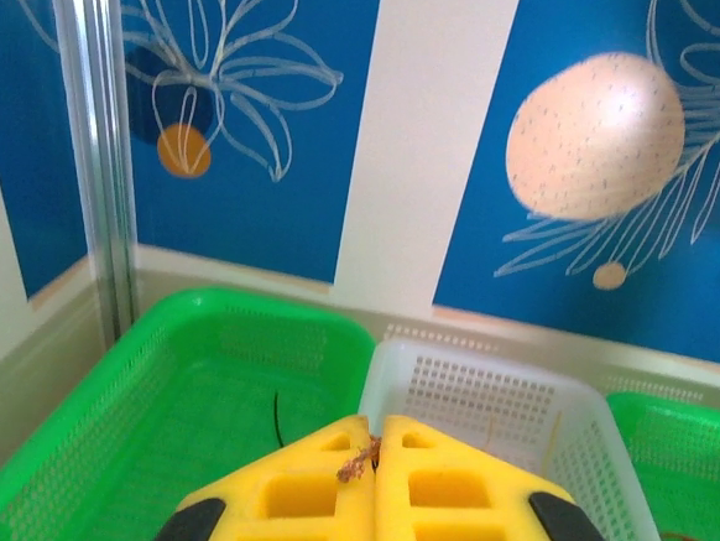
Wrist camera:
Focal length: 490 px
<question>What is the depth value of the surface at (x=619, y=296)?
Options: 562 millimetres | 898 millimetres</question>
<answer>562 millimetres</answer>
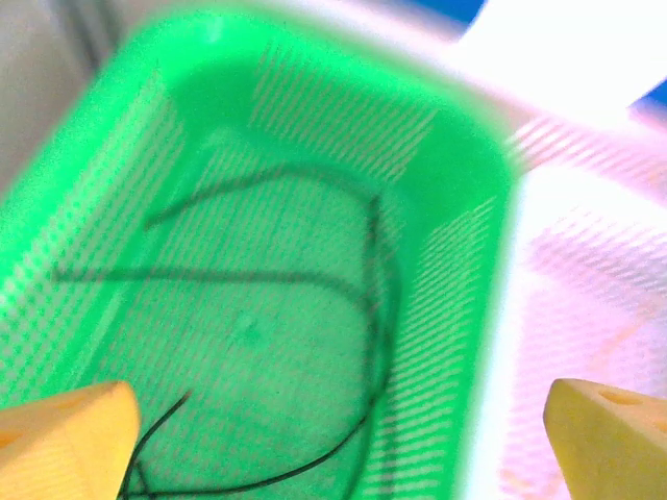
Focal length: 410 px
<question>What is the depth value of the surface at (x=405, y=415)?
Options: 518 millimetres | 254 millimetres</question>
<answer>254 millimetres</answer>
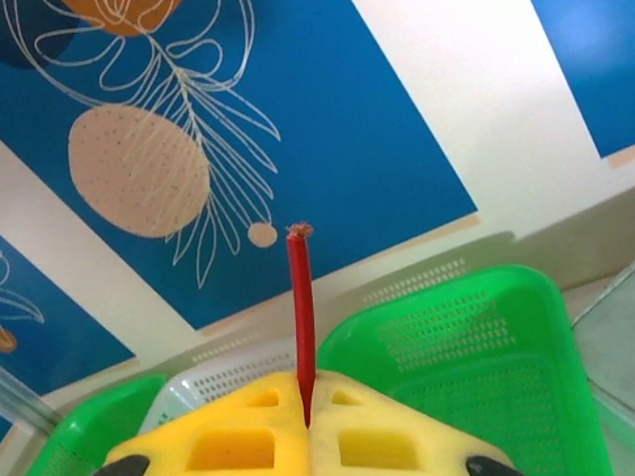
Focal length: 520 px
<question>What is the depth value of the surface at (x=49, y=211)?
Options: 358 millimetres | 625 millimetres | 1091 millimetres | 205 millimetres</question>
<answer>625 millimetres</answer>
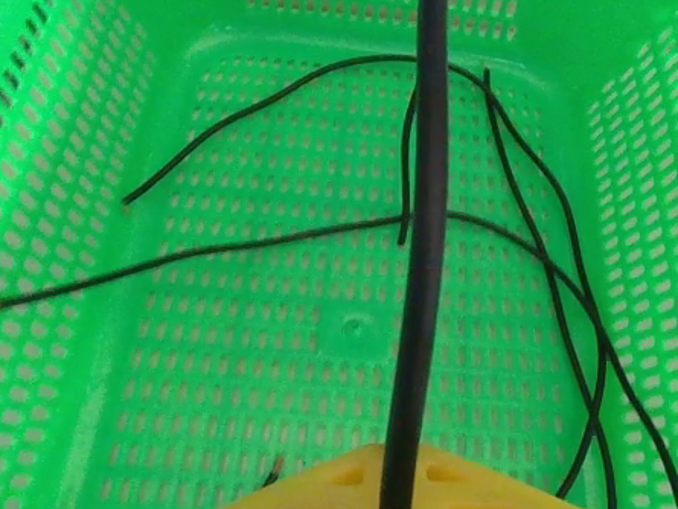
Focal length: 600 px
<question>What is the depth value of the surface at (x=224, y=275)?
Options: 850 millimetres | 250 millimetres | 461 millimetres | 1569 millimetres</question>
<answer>250 millimetres</answer>
